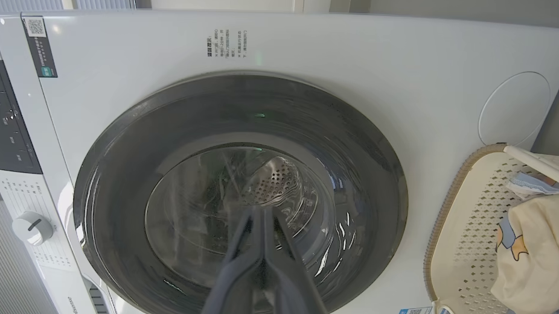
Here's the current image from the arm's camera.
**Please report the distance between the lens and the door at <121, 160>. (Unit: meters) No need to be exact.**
0.34 m

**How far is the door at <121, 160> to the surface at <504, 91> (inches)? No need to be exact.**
19 in

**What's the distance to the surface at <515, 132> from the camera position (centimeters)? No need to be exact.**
43 cm

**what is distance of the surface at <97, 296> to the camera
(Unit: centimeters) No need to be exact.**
49 cm

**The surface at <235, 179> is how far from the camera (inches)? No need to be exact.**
18 in

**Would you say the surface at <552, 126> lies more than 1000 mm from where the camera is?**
No

